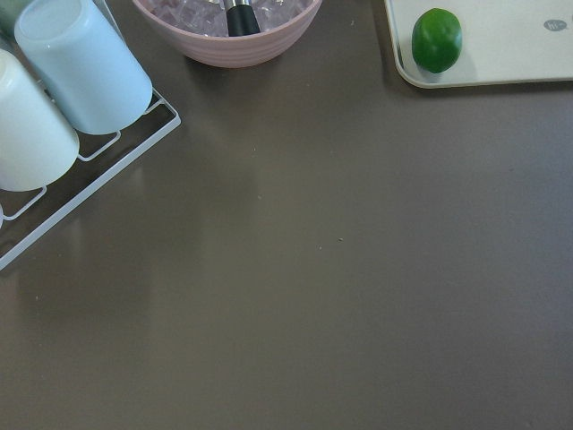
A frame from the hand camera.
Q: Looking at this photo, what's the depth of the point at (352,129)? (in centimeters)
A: around 44.0 centimeters
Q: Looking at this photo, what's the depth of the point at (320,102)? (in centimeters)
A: around 44.7 centimeters
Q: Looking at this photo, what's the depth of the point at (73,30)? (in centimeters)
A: around 27.4 centimeters
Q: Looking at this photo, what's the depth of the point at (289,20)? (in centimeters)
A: around 39.5 centimeters
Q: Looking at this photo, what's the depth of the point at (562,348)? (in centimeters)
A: around 38.7 centimeters
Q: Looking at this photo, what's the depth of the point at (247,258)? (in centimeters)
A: around 39.9 centimeters
